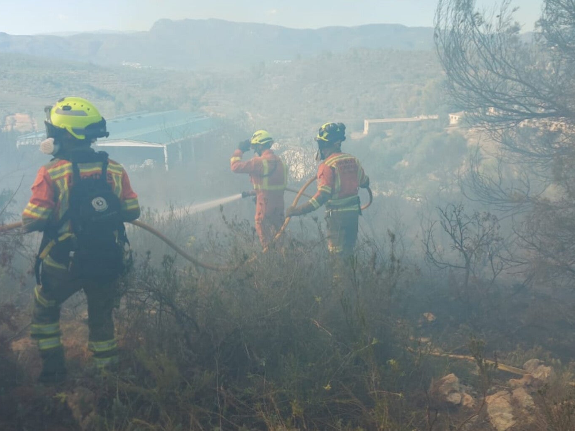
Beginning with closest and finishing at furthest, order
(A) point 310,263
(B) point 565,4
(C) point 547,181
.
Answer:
(A) point 310,263 < (B) point 565,4 < (C) point 547,181

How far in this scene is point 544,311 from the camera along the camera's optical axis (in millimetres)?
7019

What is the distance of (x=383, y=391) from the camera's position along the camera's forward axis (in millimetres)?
3137

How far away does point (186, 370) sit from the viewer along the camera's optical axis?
3699 mm

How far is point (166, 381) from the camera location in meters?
3.33

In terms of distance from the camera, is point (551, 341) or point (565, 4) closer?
point (551, 341)

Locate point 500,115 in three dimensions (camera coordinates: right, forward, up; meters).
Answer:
(4.20, 11.17, 1.98)

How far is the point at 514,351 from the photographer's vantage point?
5627 millimetres

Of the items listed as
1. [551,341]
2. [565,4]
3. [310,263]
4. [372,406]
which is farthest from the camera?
[565,4]

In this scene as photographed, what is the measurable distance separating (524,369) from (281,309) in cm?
236

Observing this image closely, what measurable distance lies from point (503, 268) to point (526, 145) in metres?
7.01

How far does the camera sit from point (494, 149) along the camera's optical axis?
21763 millimetres

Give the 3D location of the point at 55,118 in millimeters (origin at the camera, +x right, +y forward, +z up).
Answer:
(-1704, 3888, 712)

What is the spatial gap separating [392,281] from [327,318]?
0.79m

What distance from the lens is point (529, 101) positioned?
10474 mm

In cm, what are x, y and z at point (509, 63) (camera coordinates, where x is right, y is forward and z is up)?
(479, 1227, 330)

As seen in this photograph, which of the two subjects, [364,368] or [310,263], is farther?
[310,263]

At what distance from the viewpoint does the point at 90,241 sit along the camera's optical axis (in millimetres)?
3913

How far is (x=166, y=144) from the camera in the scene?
15.5 meters

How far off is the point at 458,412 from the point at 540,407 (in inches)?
25.4

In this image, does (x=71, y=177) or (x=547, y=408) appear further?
(x=71, y=177)

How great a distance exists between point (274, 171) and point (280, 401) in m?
5.20

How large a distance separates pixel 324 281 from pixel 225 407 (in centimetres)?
209
